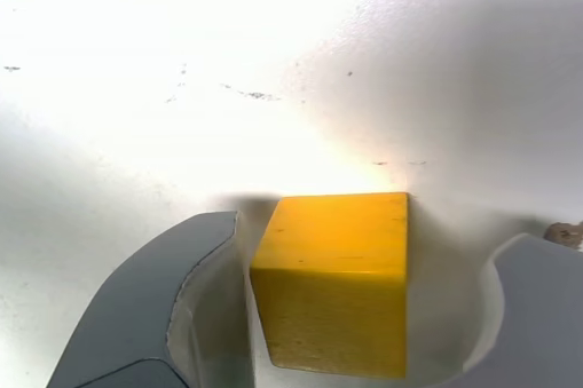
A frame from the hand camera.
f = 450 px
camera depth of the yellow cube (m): 0.111
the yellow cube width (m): 0.039
